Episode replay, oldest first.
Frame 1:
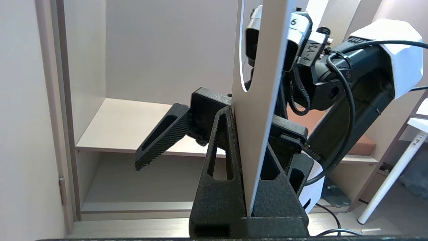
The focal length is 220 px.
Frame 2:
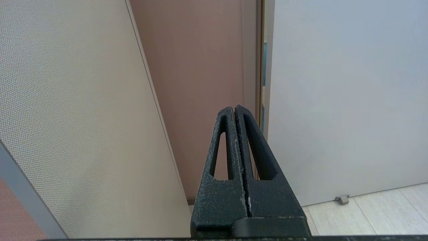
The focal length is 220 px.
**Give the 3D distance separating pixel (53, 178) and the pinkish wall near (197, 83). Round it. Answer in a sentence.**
The distance of pixel (53, 178) from the pinkish wall near (197, 83) is about 19 inches.

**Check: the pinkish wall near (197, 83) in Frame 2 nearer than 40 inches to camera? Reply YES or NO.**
YES

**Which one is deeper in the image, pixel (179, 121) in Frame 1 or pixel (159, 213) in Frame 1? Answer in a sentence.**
Measured from the camera, the farther of pixel (159, 213) in Frame 1 and pixel (179, 121) in Frame 1 is pixel (159, 213) in Frame 1.

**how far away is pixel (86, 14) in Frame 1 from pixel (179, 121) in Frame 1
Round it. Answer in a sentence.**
The real-world distance between pixel (179, 121) in Frame 1 and pixel (86, 14) in Frame 1 is approximately 28 inches.

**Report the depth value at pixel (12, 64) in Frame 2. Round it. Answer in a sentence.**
The image puts pixel (12, 64) in Frame 2 at a depth of 7 inches.

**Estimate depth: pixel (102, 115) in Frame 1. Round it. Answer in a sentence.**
In camera coordinates, pixel (102, 115) in Frame 1 has a depth of 35 inches.

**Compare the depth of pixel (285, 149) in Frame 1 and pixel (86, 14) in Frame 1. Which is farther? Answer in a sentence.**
From the camera's viewpoint, the farther of pixel (285, 149) in Frame 1 and pixel (86, 14) in Frame 1 is pixel (86, 14) in Frame 1.

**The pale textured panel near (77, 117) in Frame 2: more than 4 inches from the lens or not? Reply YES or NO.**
YES

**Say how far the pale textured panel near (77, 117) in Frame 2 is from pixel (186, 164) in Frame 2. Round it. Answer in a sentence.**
The direct distance between the pale textured panel near (77, 117) in Frame 2 and pixel (186, 164) in Frame 2 works out to 24 inches.

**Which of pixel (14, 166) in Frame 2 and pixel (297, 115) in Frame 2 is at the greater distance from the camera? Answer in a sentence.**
Between pixel (14, 166) in Frame 2 and pixel (297, 115) in Frame 2, the greater distance from the camera belongs to pixel (297, 115) in Frame 2.

